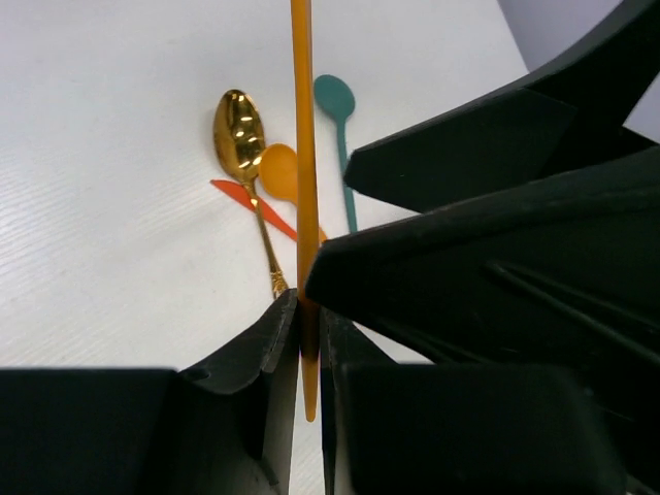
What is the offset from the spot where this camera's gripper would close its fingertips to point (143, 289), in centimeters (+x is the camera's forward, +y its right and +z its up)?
(12.6, -12.0, -0.7)

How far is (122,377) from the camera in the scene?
34mm

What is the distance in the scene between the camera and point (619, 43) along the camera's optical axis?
0.362 ft

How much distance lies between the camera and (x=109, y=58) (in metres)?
0.28

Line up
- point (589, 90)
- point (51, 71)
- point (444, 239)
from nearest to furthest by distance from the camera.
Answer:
point (444, 239), point (589, 90), point (51, 71)

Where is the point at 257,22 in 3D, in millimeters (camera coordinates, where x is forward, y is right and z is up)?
(335, -58, 194)

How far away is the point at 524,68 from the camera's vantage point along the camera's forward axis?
510 millimetres

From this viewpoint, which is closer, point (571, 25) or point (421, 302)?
point (421, 302)

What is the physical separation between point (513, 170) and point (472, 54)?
0.40 metres

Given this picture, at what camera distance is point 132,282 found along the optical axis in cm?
27.2

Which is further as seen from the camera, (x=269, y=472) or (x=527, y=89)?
(x=527, y=89)

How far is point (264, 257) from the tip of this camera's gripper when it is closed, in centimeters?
17.7

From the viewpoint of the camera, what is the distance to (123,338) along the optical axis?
267 mm

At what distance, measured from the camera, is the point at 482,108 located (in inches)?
4.94

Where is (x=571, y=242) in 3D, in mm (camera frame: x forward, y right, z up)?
(65, 40, 2)

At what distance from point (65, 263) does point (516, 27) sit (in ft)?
1.98

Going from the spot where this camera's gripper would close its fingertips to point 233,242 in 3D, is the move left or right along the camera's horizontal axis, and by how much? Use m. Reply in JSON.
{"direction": "left", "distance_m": 0.065}

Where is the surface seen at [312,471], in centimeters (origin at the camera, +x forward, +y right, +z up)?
(32.4, -1.1, -17.6)

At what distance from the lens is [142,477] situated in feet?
0.11

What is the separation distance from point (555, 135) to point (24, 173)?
28.8 cm

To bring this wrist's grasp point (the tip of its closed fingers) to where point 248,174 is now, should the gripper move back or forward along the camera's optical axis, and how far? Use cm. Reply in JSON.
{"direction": "forward", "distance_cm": 15.9}

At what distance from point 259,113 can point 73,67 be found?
13.1 centimetres

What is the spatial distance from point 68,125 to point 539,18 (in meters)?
0.56

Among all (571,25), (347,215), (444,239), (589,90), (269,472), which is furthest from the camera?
(571,25)

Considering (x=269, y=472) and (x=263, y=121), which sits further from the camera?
(x=263, y=121)

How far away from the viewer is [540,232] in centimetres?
6.5

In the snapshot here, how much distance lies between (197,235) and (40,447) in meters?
0.28
